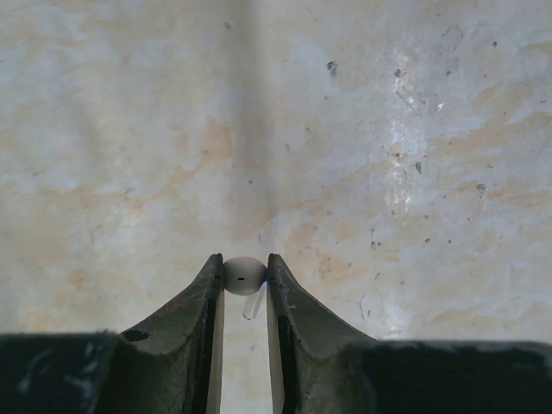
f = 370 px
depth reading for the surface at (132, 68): 15.3cm
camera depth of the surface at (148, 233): 18.5cm
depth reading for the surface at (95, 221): 18.3cm
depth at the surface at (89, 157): 17.0cm
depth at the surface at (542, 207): 17.0cm
